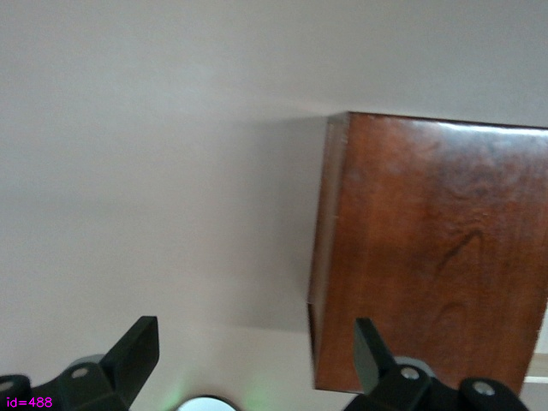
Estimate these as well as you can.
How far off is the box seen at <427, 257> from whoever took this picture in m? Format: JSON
{"result_m": 0.373}
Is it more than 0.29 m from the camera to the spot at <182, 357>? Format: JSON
{"result": true}
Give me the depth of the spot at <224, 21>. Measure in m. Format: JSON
{"result_m": 0.518}
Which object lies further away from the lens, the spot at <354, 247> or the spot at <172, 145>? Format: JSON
{"result": "spot at <172, 145>"}
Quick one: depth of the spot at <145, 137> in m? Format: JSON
{"result_m": 0.569}
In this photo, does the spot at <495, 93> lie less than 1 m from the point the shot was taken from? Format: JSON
{"result": true}
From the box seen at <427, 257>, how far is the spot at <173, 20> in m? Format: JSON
{"result_m": 0.508}
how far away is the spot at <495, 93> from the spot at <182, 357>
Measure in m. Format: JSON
{"result_m": 0.743}
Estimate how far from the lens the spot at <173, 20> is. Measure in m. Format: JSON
{"result_m": 0.522}
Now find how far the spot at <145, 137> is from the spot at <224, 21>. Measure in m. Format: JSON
{"result_m": 0.230}
